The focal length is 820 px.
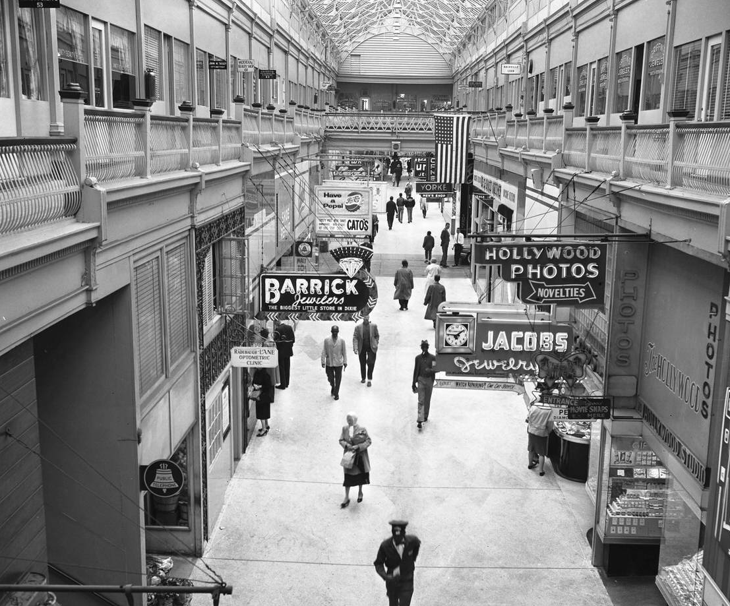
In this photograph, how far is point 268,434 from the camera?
1698cm

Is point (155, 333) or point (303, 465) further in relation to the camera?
point (303, 465)

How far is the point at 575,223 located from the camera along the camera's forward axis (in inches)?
565

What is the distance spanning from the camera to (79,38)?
10.6 m

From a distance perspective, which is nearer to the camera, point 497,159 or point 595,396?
point 595,396

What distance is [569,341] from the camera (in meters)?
11.7

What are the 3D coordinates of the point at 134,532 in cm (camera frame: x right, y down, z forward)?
(-267, 266, 948)

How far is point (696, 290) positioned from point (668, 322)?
1.05 meters

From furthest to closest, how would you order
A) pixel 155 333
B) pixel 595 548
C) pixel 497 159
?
1. pixel 497 159
2. pixel 595 548
3. pixel 155 333

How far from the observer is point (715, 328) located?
8645 millimetres

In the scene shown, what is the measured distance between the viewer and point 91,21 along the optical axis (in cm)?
1092

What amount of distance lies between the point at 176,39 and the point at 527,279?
8.16m

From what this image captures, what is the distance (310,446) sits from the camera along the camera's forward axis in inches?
646

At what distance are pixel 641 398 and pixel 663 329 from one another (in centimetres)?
136

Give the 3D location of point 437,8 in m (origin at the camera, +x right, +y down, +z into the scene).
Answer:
(4.67, -18.91, 53.08)

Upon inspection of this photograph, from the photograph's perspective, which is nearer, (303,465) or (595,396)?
(595,396)

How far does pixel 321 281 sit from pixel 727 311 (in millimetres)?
6979

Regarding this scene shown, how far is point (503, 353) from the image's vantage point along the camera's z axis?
11918 millimetres

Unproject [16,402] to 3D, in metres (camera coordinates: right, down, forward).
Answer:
(-3.30, 0.94, 7.75)

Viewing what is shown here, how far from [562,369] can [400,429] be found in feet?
20.8

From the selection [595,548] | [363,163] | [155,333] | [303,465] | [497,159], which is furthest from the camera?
[363,163]

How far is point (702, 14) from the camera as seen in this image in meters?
11.5

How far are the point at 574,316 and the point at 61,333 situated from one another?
8.76 meters
